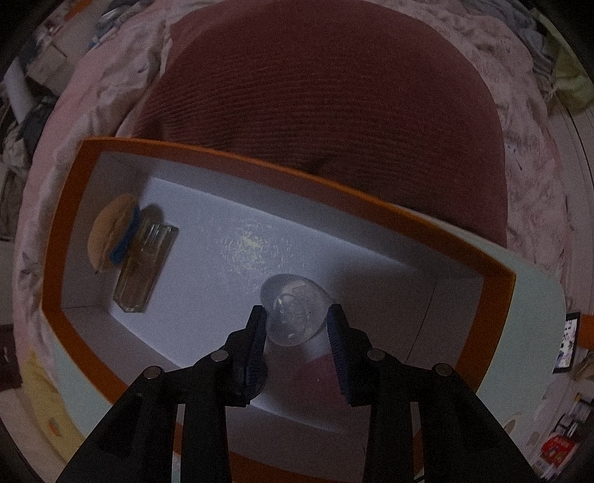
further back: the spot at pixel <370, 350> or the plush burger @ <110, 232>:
the plush burger @ <110, 232>
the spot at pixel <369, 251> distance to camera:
12.5 centimeters
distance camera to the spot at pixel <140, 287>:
13.0 centimeters
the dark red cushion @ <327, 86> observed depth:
8.7 centimeters
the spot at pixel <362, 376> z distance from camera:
6.9 centimeters
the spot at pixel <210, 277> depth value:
13.2 centimeters
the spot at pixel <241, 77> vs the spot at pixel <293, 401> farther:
the spot at pixel <293, 401>
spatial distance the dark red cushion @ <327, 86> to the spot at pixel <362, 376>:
12.4 centimeters
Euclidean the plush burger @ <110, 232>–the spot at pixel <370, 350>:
14.9 centimeters
